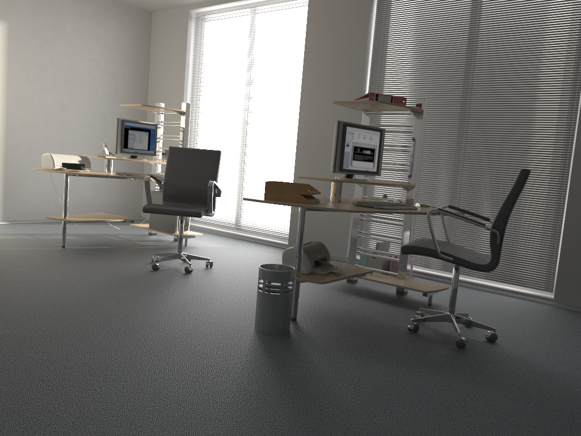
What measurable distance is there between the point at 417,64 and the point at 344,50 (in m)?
0.84

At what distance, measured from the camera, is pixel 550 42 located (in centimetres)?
417

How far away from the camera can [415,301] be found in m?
3.90

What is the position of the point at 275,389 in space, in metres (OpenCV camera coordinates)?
(-0.06, 0.73, 2.15)

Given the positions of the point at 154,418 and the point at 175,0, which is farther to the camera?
the point at 175,0

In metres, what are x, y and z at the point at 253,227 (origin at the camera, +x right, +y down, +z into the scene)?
(-0.46, 0.12, 6.26)

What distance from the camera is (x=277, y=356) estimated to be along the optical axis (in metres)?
2.53

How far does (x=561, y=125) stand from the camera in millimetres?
4139

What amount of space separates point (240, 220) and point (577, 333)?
401 cm

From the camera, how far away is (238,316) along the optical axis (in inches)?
123

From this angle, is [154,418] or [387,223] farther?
[387,223]

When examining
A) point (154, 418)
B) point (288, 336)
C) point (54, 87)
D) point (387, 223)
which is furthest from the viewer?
point (54, 87)

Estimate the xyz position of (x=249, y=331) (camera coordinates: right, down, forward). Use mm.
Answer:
(-234, 647, 2861)

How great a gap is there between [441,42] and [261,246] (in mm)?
2889

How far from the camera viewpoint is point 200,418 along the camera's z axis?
6.10 feet

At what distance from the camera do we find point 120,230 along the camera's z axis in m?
6.18

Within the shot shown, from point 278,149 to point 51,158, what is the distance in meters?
2.45

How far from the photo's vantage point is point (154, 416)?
6.05 feet

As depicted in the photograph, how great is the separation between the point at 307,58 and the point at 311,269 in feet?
10.5

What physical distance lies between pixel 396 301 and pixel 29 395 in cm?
265

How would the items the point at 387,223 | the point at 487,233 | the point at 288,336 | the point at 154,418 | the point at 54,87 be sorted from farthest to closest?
the point at 54,87, the point at 487,233, the point at 387,223, the point at 288,336, the point at 154,418

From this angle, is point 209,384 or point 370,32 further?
point 370,32

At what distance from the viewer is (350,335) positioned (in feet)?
9.69
